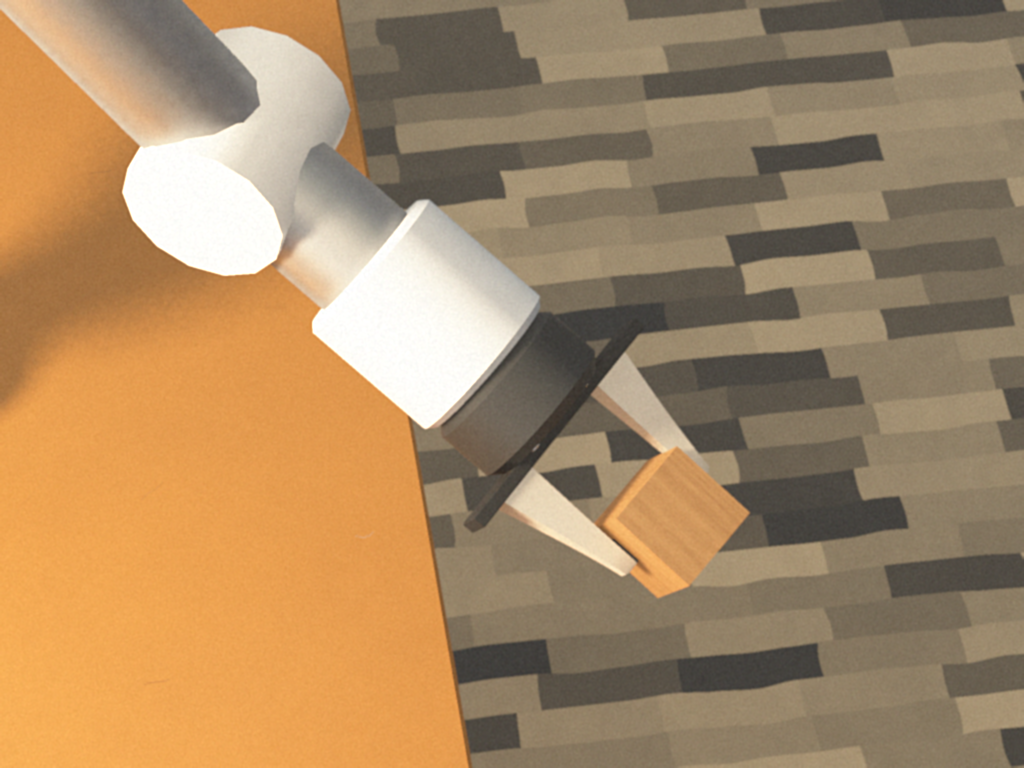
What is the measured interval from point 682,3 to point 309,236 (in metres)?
1.511

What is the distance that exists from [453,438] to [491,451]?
0.061ft

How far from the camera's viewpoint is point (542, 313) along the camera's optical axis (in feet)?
5.235

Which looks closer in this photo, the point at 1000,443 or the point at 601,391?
the point at 601,391

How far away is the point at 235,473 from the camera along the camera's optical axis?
1739mm

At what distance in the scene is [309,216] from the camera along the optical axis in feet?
5.131

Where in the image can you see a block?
(671,521)

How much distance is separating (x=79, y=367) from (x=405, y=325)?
0.880ft

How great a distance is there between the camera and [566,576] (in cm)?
267.4

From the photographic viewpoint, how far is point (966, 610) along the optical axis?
2.660 metres

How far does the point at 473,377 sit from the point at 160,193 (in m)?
0.148

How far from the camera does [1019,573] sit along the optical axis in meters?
2.682

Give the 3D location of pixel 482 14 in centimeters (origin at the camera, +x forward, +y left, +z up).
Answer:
(303.1, 2.3, 29.2)

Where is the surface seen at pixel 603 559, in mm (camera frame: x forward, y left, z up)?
(1597, -38, -73)

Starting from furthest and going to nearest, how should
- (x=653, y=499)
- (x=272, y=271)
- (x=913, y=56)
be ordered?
(x=913, y=56)
(x=272, y=271)
(x=653, y=499)

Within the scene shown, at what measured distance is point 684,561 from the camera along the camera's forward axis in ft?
5.209

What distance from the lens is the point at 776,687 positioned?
2615 mm

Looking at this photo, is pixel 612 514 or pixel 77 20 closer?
pixel 77 20
